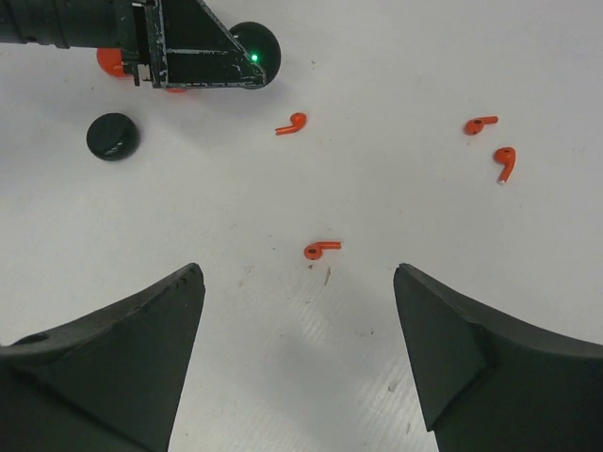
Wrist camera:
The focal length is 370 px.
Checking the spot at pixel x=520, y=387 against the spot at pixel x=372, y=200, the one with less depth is the spot at pixel x=520, y=387.
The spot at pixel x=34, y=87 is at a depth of 39.7 centimeters.
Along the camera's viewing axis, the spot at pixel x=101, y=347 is 7.4 centimeters out.
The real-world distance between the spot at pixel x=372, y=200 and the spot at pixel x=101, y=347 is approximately 27.2 centimeters.
